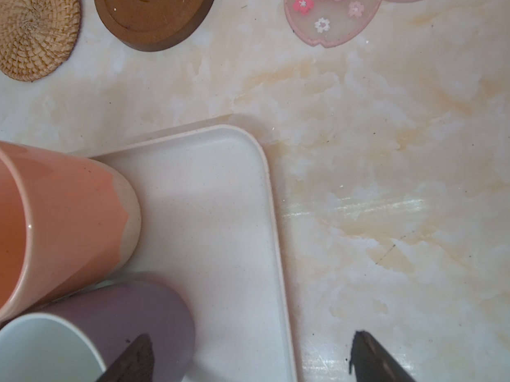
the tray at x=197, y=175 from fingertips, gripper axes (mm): left 40, up 8, forward 130
